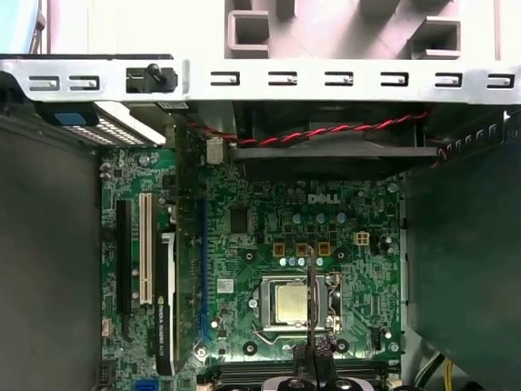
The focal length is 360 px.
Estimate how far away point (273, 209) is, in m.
0.295
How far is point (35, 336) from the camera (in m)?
0.214
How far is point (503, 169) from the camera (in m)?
0.173
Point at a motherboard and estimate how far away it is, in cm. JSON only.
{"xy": [209, 249], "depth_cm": 29.2}
